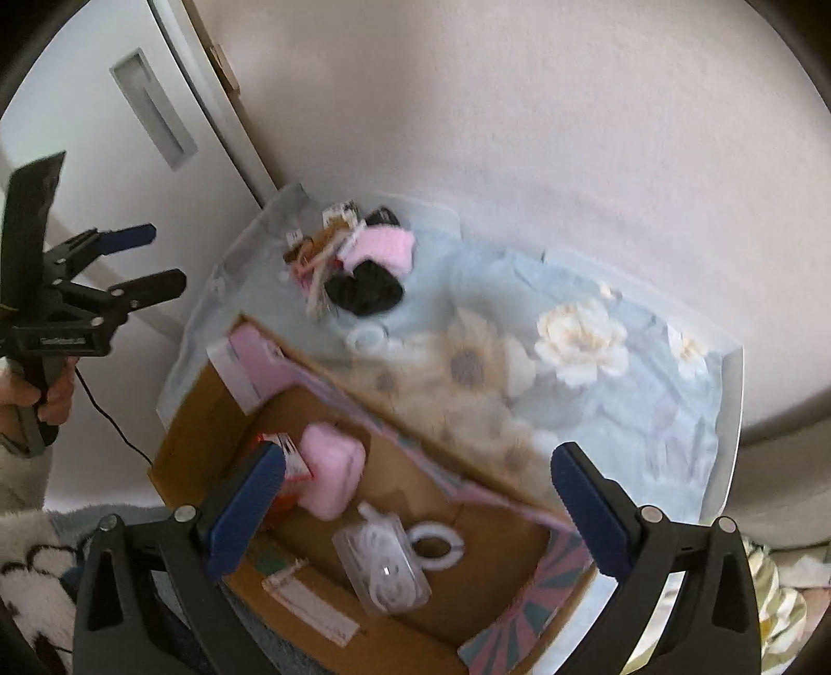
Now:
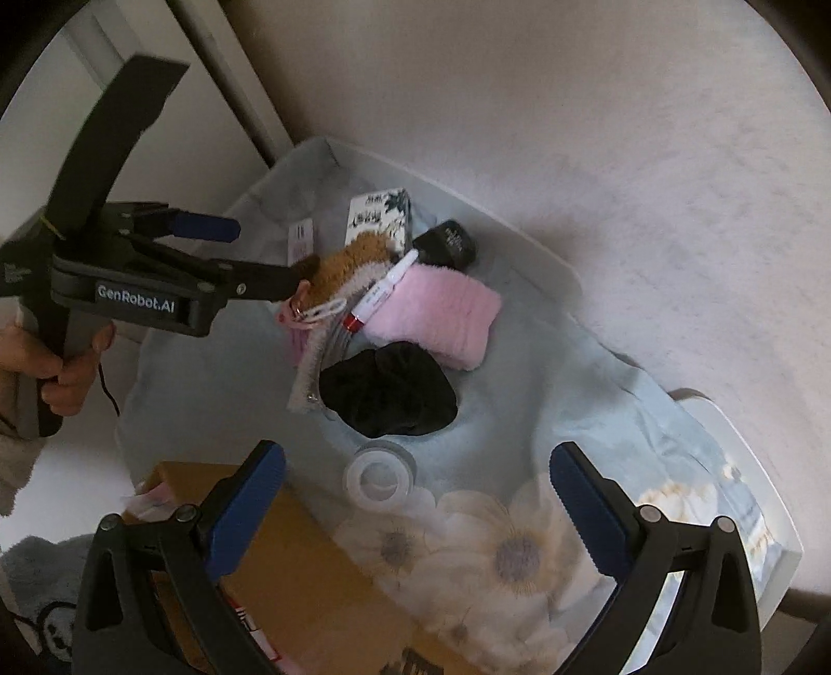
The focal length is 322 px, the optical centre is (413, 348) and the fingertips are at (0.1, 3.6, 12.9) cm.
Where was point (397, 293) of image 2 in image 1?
[358, 243]
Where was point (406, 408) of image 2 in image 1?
[374, 290]
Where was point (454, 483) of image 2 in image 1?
[411, 330]
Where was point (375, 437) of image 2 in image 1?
[360, 317]
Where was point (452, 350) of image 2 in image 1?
[394, 264]
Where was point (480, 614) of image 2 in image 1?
[455, 415]
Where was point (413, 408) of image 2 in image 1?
[377, 289]
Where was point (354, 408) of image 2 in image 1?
[345, 297]
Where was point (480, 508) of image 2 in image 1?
[431, 342]
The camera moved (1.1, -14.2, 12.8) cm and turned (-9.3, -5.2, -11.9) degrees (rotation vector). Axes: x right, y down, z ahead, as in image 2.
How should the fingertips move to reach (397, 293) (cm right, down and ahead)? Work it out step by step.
Same point in image 1: (358, 243)
Lens distortion: small
Without the rotation = (358, 243) rotated by (9.3, 5.2, 11.9) degrees = (414, 176)
Parallax in y = 176 - 293 = -117 px
Pixels from centre = 176 - 348 = -172 px
Depth = (focal length × move down - pixels from centre × move ahead) / parallax = (322 × (-14.2) - (-172) × 12.8) / (-117) = (-4572.4 - (-2201.6)) / (-117) = -2370.8 / (-117) = 20.3 cm
Right of the camera = (x - centre x) × depth / focal length = (397 - 413) × 20.3 / 322 = -1.0 cm
Down from the camera = (y - centre y) × depth / focal length = (293 - 348) × 20.3 / 322 = -3.5 cm
From the fingertips = (right, down, depth) - fingertips = (-1.0, -3.5, 20.3) - (0.1, 3.6, 12.9) = (-1.1, -7.1, 7.4) cm
Would the fingertips close on that exact spot? no
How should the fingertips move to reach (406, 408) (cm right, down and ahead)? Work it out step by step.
Same point in image 1: (374, 290)
Lens distortion: small
Without the rotation = (374, 290) rotated by (9.3, 5.2, 11.9) degrees = (421, 231)
Parallax in y = 231 - 408 = -177 px
Pixels from centre = 231 - 348 = -117 px
Depth = (focal length × move down - pixels from centre × move ahead) / parallax = (322 × (-14.2) - (-117) × 12.8) / (-177) = (-4572.4 - (-1497.6)) / (-177) = -3074.8 / (-177) = 17.4 cm
Right of the camera = (x - centre x) × depth / focal length = (406 - 413) × 17.4 / 322 = -0.4 cm
Down from the camera = (y - centre y) × depth / focal length = (408 - 348) × 17.4 / 322 = 3.2 cm
From the fingertips = (right, down, depth) - fingertips = (-0.4, 3.2, 17.4) - (0.1, 3.6, 12.9) = (-0.5, -0.4, 4.5) cm
Would the fingertips close on that exact spot? no
